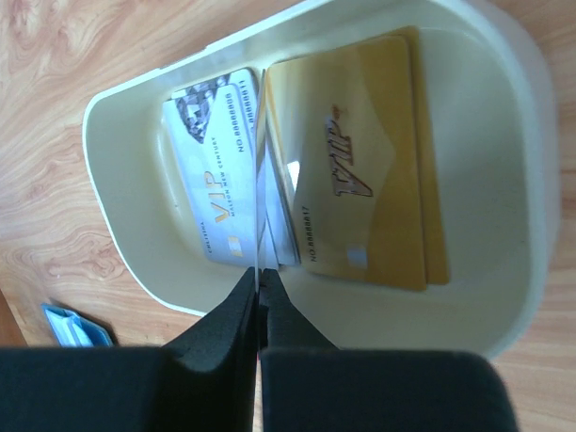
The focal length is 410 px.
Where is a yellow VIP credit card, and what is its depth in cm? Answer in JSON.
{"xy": [340, 91], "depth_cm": 13.8}
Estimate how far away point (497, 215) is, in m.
0.122
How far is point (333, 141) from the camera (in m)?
0.147
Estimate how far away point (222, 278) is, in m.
0.205
